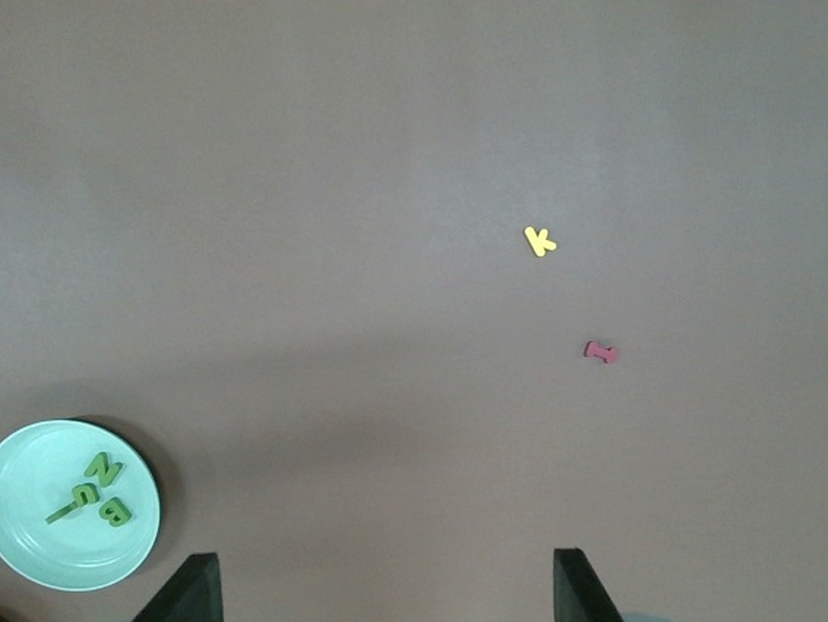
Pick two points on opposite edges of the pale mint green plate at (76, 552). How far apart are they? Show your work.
Real size ≈ 19.4 cm
Edges: (69, 420), (69, 590)
Size in the image = 590 - 420 = 170 px
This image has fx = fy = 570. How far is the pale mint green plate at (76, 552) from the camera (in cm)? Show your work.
Depth = focal length * real size / size in the image = 570 * 19.4 / 170 = 65.0 cm
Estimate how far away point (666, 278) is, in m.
0.607
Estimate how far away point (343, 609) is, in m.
0.665
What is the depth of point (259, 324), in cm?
61.4
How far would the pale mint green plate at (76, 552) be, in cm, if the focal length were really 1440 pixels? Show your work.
Depth = focal length * real size / size in the image = 1440 * 19.4 / 170 = 164.3 cm
